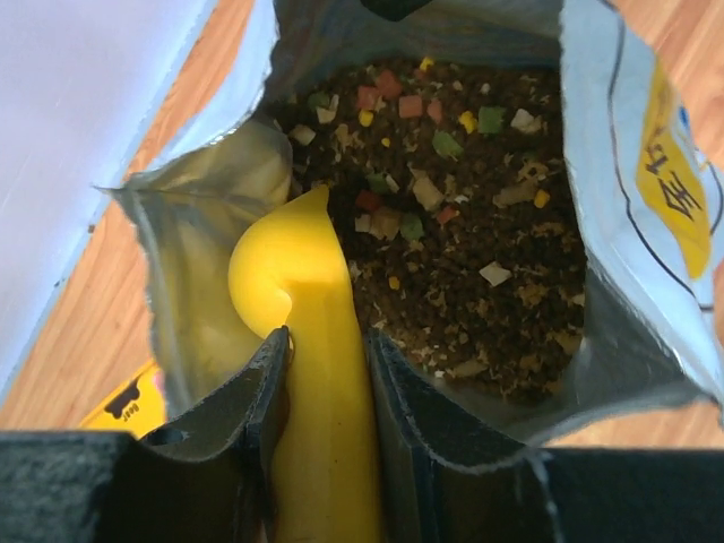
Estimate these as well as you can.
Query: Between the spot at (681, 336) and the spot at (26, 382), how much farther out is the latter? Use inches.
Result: I'd say 16.6 inches.
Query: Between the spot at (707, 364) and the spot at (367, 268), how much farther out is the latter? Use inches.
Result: I'd say 7.7 inches.
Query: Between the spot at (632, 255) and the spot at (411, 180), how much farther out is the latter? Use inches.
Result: I'd say 6.8 inches.
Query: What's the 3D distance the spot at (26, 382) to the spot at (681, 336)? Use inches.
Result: Around 25.3 inches.
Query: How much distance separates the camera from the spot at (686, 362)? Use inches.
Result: Looks like 4.8 inches.
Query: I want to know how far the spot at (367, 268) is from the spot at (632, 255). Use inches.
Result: ~7.9 inches
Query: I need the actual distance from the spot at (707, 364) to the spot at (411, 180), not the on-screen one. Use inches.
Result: 8.0 inches or so.
